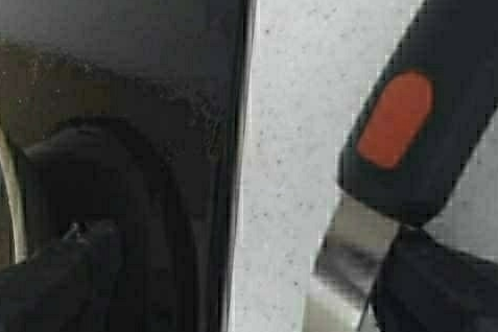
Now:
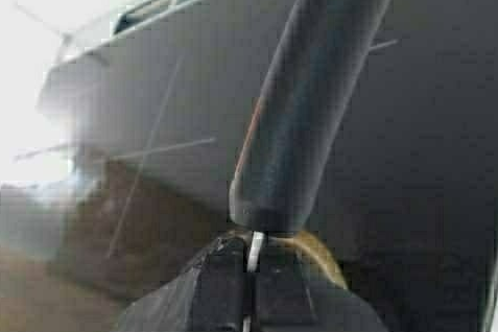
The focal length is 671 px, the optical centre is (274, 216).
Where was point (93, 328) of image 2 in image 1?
out of view
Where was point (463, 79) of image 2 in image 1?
out of view
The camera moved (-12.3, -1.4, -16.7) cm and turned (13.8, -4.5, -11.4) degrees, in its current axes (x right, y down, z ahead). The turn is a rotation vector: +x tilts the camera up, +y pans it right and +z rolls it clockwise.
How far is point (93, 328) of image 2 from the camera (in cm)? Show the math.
In image 1: out of view, so can't triangulate
Depth by eye ≈ 62.1 cm
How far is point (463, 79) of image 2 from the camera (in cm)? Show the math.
In image 1: out of view, so can't triangulate
Depth by eye ≈ 41.5 cm
